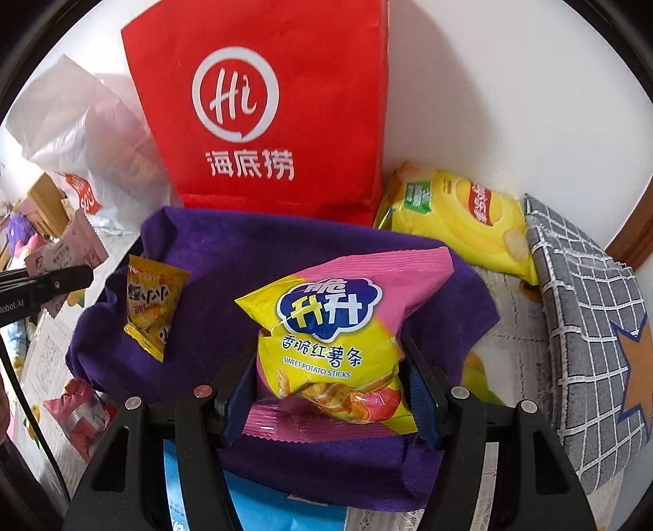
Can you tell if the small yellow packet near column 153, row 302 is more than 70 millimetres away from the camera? Yes
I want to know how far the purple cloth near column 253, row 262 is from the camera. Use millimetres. Approximately 235 millimetres
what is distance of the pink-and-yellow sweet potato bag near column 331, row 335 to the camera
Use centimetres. Approximately 8.1 centimetres
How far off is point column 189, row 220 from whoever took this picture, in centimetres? Approximately 24.9 centimetres
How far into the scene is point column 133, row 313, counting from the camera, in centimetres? Approximately 16.0 centimetres
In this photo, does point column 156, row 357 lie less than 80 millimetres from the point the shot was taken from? No
